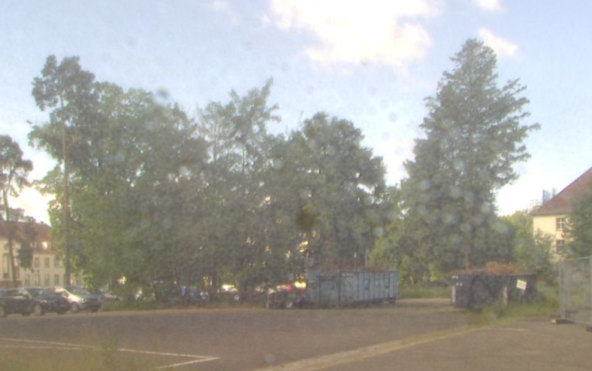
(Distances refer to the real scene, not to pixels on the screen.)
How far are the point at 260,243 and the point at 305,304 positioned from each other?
338 centimetres

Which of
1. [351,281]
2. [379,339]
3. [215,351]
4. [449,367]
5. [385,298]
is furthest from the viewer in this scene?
[385,298]

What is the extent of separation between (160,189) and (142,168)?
2.04m

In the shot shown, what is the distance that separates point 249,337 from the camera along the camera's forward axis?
726 inches

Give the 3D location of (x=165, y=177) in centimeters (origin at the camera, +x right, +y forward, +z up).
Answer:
(-652, 3666, 36)

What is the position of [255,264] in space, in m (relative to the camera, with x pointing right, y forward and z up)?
(-1.96, 35.19, -3.65)

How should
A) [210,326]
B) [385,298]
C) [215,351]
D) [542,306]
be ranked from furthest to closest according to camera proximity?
[385,298], [542,306], [210,326], [215,351]

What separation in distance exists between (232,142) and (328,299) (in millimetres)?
8356

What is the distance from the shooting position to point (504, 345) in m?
16.7

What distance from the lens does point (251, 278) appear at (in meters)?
33.9

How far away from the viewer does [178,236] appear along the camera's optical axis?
113 ft

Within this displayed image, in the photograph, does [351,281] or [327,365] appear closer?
[327,365]

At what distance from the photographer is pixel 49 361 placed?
9.55 m

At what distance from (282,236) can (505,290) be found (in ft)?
36.7

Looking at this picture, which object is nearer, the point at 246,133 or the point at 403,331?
the point at 403,331

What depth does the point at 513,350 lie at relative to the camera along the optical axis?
51.4 feet

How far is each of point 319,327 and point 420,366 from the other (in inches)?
368

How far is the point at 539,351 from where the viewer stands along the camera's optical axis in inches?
611

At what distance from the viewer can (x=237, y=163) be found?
1350 inches

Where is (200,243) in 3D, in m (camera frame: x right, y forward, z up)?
(-4.44, 34.23, -2.59)

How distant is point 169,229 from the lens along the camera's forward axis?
34.7 meters

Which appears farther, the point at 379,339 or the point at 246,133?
the point at 246,133

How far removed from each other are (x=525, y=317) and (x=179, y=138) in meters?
20.0
